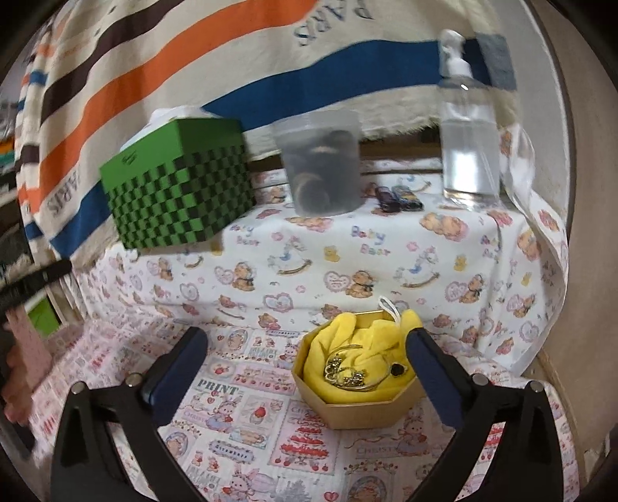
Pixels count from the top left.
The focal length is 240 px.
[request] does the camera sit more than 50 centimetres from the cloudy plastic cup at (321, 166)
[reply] No
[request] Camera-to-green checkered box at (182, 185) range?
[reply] About 20.4 centimetres from the camera.
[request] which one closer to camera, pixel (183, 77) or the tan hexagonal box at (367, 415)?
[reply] The tan hexagonal box at (367, 415) sits closer.
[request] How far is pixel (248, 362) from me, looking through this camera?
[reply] About 25.3 centimetres from the camera.
